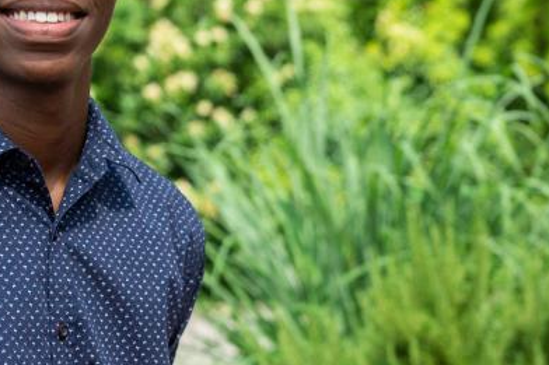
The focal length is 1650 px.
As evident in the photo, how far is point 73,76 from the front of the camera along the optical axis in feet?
6.55

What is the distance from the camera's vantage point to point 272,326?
5917 mm

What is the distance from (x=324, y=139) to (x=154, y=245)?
13.1ft

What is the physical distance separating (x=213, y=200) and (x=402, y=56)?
480cm

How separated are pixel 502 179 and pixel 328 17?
562 cm

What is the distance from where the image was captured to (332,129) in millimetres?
6180

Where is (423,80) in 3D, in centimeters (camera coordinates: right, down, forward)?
(98, -67, 1087)

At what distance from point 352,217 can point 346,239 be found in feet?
0.27

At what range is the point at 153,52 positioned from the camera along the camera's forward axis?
418 inches

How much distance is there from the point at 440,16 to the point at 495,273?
793 cm

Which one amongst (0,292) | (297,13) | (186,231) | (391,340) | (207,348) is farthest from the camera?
(297,13)

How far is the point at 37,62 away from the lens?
1.95m

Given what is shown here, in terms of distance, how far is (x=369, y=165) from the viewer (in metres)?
5.77

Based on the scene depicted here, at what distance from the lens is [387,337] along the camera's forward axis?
5106mm

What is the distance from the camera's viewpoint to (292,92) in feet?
24.2

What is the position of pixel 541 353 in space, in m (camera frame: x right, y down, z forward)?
(0.82, 0.52, 5.02)

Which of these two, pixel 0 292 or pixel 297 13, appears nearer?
pixel 0 292

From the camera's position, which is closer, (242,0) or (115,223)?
(115,223)

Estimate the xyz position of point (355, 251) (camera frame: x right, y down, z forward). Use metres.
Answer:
(0.29, 0.25, 5.90)

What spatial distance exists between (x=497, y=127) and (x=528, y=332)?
1.12 metres

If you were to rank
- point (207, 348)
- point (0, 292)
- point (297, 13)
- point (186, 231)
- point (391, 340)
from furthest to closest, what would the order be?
1. point (297, 13)
2. point (207, 348)
3. point (391, 340)
4. point (186, 231)
5. point (0, 292)

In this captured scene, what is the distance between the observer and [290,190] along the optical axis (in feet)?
20.4

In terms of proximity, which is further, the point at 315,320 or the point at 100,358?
the point at 315,320
